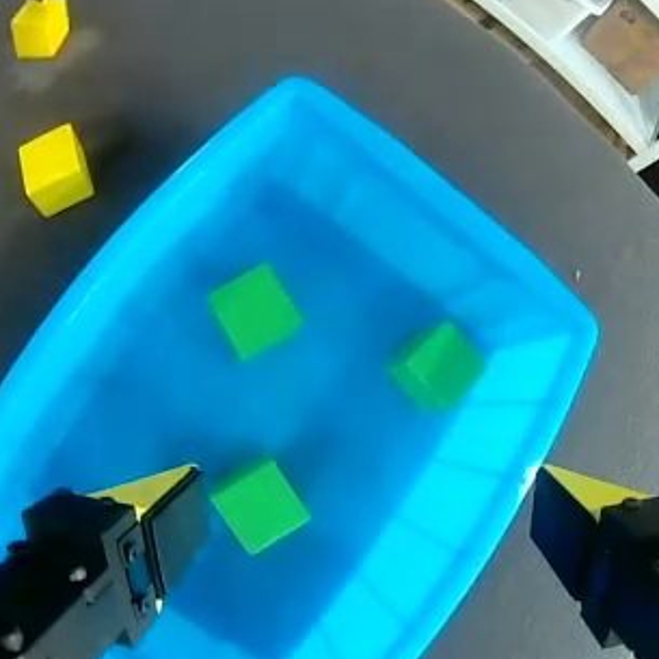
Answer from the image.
- how far away is the green cube at pixel (253, 307) from the small yellow cube at pixel (42, 37)
- approximately 22.6 cm
- please estimate depth for the small yellow cube at pixel (42, 37)
- approximately 17.5 cm
- Can you estimate how wide the green cube at pixel (253, 307) actually is?
- approximately 2.9 cm
- what is distance of the green cube at pixel (253, 307) to the camera
- approximately 17.3 cm
